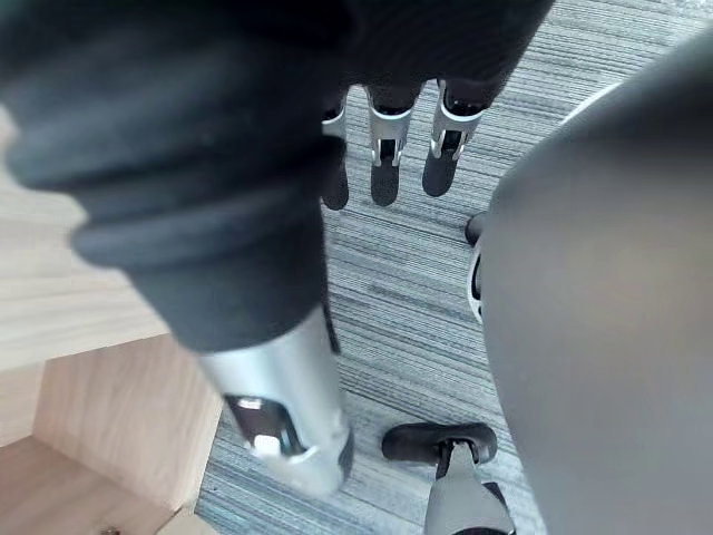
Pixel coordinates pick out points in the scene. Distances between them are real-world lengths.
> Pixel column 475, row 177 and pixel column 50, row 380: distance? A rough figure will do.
Looks like 89cm.
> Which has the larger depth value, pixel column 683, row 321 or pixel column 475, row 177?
That's pixel column 475, row 177.
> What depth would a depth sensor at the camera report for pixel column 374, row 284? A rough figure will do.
61cm.
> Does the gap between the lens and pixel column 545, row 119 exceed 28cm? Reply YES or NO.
YES
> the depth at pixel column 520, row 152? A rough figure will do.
Looks like 56cm.
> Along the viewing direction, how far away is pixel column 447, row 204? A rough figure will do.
Pixel column 447, row 204 sits about 58cm away.
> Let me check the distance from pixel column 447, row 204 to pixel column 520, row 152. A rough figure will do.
They're about 14cm apart.
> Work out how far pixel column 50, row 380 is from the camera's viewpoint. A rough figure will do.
67cm.
